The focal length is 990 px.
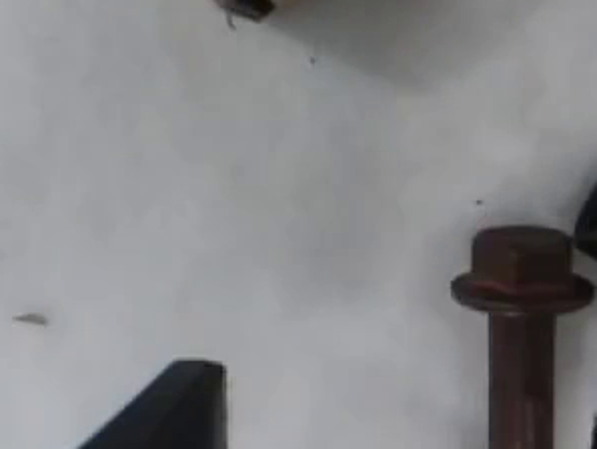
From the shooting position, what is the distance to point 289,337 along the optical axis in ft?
0.521

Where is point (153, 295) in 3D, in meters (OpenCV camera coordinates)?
(-0.022, 0.011, 0.158)

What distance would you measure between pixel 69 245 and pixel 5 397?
26 mm

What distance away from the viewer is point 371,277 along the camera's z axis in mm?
157

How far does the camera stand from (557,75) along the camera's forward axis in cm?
15.1

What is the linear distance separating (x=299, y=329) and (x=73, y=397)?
1.44 inches

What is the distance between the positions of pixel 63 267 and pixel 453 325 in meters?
0.062

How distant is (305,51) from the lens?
15.2 cm

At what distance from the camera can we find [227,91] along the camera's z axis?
0.503 ft

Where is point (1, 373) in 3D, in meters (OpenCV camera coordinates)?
(-0.045, 0.023, 0.161)

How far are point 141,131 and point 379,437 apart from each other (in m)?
0.062

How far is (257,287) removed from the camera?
15.8 cm

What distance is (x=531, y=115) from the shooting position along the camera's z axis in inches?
6.00

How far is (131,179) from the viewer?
0.511 feet

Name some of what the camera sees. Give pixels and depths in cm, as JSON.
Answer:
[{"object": "bolt", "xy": [521, 417], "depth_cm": 14.9}]
